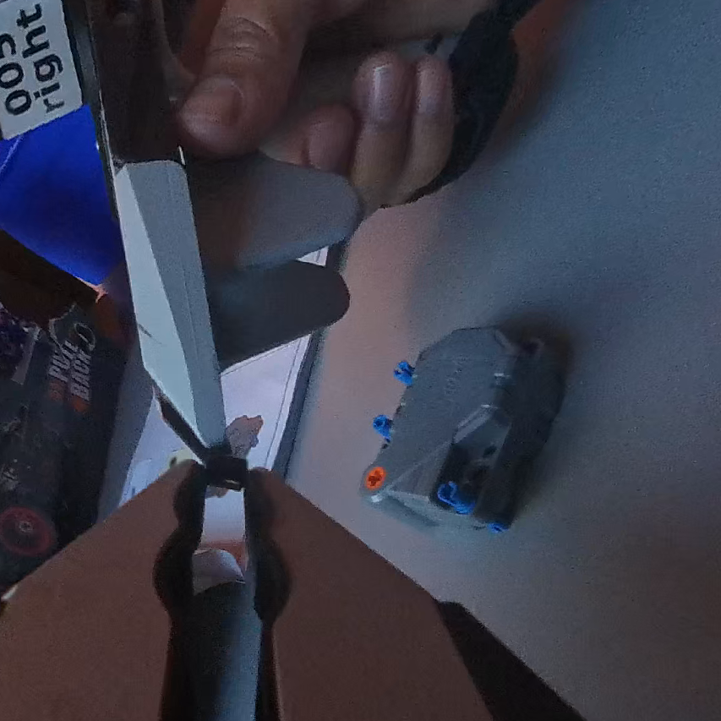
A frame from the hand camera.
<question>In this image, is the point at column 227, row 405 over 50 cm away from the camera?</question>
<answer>No</answer>
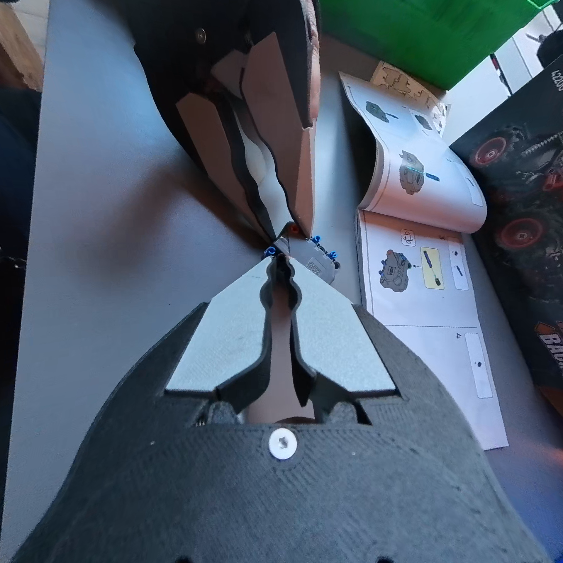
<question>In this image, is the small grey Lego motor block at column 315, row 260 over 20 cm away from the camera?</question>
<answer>No</answer>
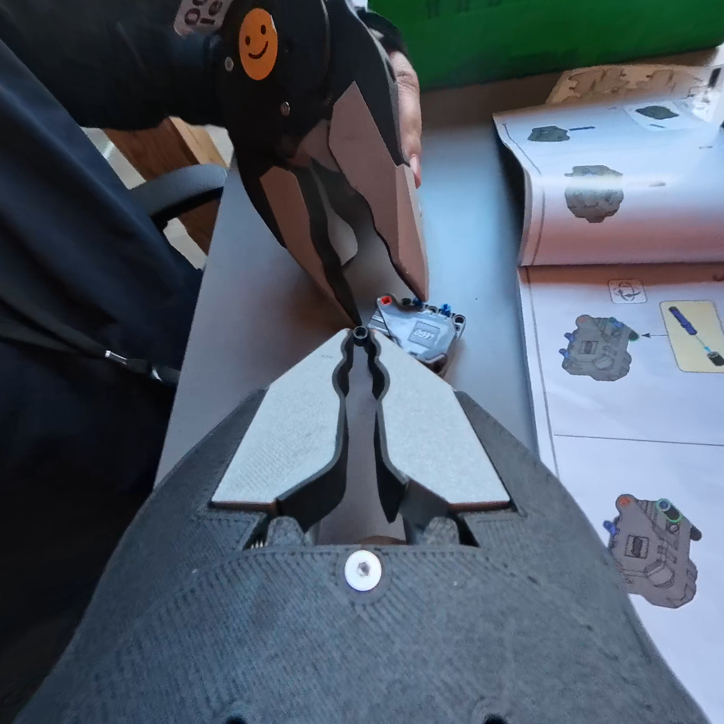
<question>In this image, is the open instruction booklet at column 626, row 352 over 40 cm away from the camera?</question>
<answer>No</answer>
